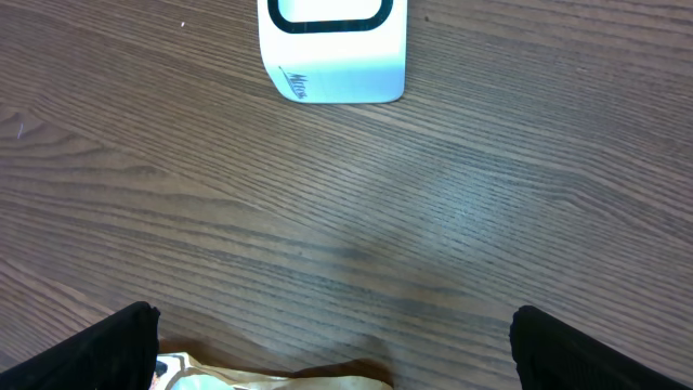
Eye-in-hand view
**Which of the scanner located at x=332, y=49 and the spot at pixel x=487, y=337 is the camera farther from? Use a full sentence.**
Checking the scanner located at x=332, y=49 against the spot at pixel x=487, y=337, the farther from the camera turns out to be the spot at pixel x=487, y=337.

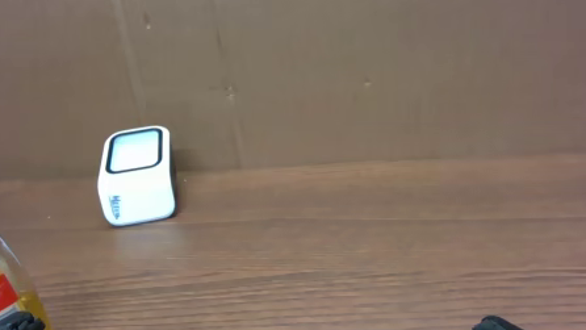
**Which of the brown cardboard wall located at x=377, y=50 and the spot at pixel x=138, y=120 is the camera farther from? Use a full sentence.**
Checking the brown cardboard wall located at x=377, y=50 against the spot at pixel x=138, y=120, the farther from the camera turns out to be the spot at pixel x=138, y=120.

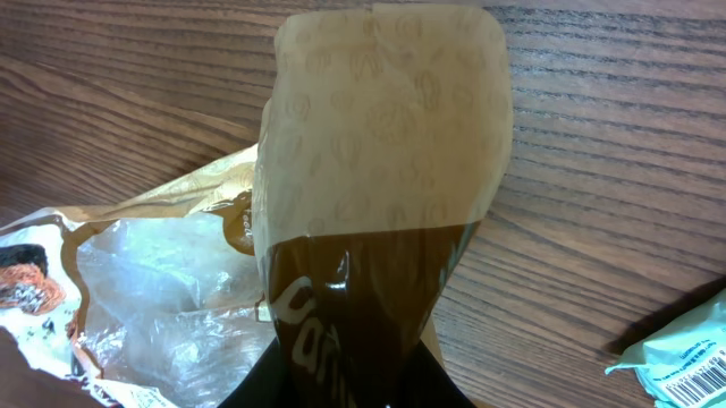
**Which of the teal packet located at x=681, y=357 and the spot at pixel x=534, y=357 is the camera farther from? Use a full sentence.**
Checking the teal packet located at x=681, y=357 against the spot at pixel x=534, y=357, the farther from the camera turns out to be the spot at pixel x=534, y=357.

